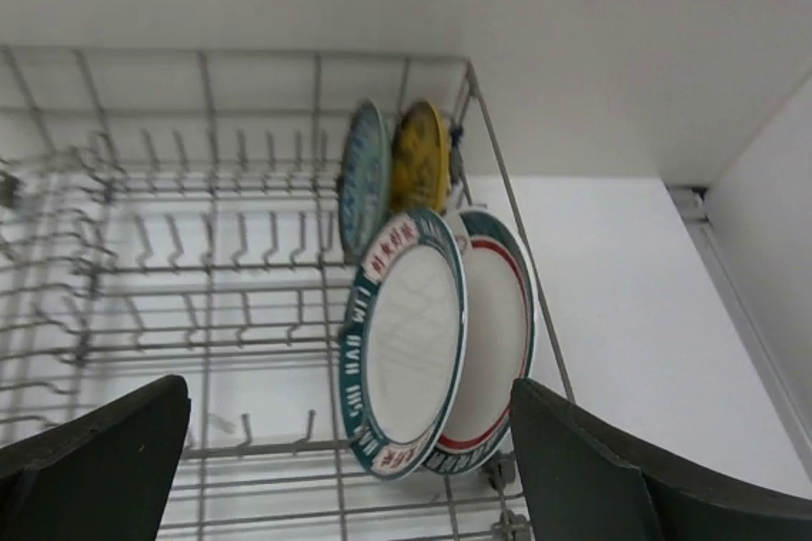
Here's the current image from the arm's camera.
L/R of the large plate @ (404, 327) w.r.t. gripper	right
gripper advance to level with the small teal plate @ (366, 152)	39.6 cm
forward distance from the jaw tips along the gripper's pointing direction to the large plate @ (404, 327)	19.7 cm
